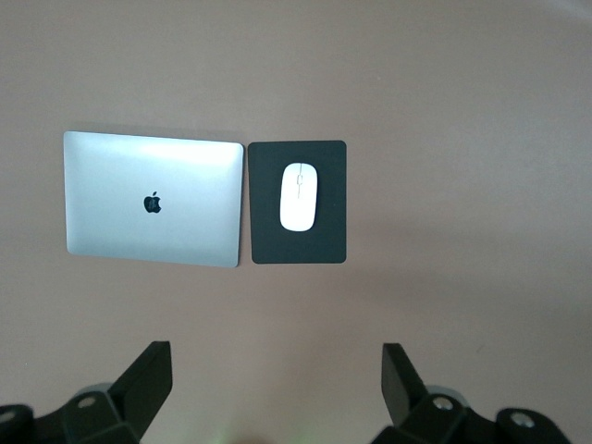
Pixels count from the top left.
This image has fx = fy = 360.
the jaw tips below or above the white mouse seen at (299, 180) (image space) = below
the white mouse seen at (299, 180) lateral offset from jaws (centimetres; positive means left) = -1
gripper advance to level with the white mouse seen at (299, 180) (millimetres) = 435
